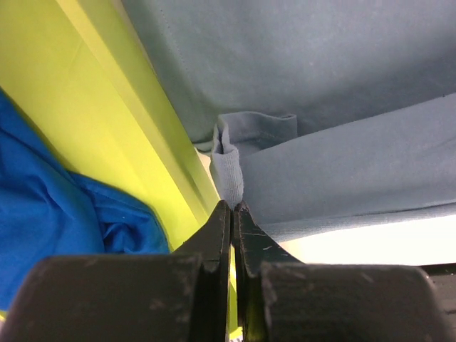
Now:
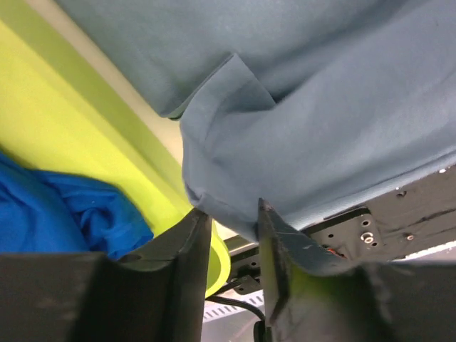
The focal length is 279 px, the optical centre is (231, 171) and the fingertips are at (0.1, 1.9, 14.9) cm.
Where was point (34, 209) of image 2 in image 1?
[65, 213]
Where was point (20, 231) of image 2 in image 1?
[46, 232]
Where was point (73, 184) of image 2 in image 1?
[109, 196]
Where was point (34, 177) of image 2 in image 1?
[73, 180]
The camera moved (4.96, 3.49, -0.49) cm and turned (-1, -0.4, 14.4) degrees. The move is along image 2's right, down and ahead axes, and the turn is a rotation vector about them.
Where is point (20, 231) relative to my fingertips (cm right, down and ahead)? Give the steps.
Same point in image 1: (46, 232)
Lens distortion: small
Corrected for the turn = (46, 232) rotated by (1, 0.4, -14.4) degrees = (70, 270)
Parallax in x = 70 - 20 = 50 px
Pixels from centre = 70 - 231 = -161 px
Depth = (focal length * move right - pixels from centre * move ahead) / parallax = (279 * 4.96 - (-161) * (-0.49)) / 50 = (1383.84 - 78.89) / 50 = 1304.95 / 50 = 26.1 cm
Right of the camera ~ -20.1 cm
Down from the camera ~ 5.7 cm
From the fingertips = (right, down, depth) - fingertips = (-20.1, 5.7, 26.1) - (0.1, 1.9, 14.9) = (-20.2, 3.8, 11.2) cm
Would the fingertips close on that exact spot? no
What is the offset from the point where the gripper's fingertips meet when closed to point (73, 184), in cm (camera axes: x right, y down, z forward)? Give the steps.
Same point in image 1: (109, 196)
Lens distortion: small
Corrected for the turn = (109, 196) rotated by (1, 0.4, -14.4) degrees = (121, 220)
Parallax in x = 121 - 73 = 48 px
Pixels from centre = 121 - 231 = -110 px
Depth = (focal length * move right - pixels from centre * move ahead) / parallax = (279 * 4.96 - (-110) * (-0.49)) / 48 = (1383.84 - 53.9) / 48 = 1329.94 / 48 = 27.7 cm
Right of the camera ~ -15.9 cm
Down from the camera ~ 1.3 cm
From the fingertips = (right, down, depth) - fingertips = (-15.9, 1.3, 27.7) - (0.1, 1.9, 14.9) = (-16.0, -0.6, 12.8) cm
Would the fingertips close on that exact spot? no
